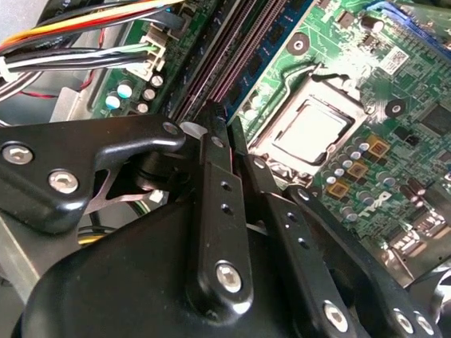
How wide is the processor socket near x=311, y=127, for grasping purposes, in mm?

57 millimetres

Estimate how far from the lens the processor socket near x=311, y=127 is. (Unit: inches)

7.3 inches

